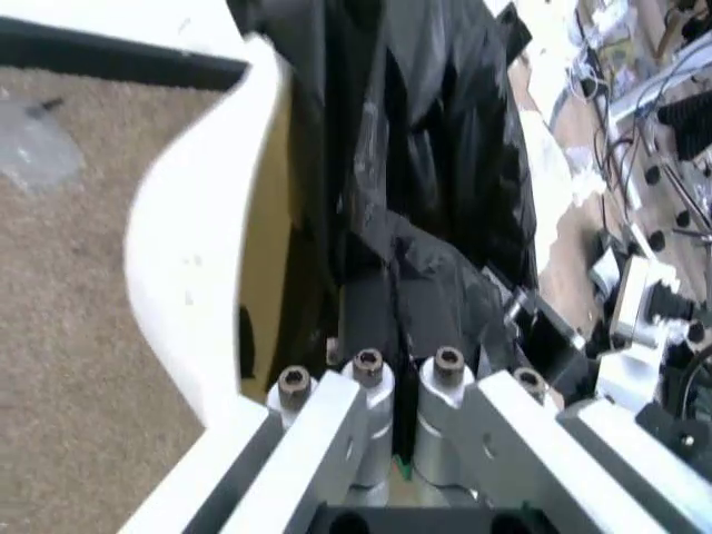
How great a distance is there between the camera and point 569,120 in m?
1.255

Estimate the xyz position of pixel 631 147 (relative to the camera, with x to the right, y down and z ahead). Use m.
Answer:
(1.134, -0.381, 1.460)

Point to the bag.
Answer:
(445,167)

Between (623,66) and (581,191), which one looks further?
(623,66)

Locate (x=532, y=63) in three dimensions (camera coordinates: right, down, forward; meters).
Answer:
(0.583, -0.509, 1.168)

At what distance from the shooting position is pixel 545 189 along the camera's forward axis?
0.758 metres

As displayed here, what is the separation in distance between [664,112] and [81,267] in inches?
86.33

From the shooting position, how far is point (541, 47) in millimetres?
1204

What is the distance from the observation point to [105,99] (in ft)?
1.412

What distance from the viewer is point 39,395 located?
34.3 centimetres

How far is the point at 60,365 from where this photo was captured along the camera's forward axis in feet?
1.168

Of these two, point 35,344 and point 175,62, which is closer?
point 35,344

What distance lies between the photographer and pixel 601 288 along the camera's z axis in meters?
1.084

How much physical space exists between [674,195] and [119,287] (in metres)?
2.238

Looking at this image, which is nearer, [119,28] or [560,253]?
[119,28]

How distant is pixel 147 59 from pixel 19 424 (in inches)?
12.74

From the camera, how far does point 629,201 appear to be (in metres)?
1.382

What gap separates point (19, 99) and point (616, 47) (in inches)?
76.78
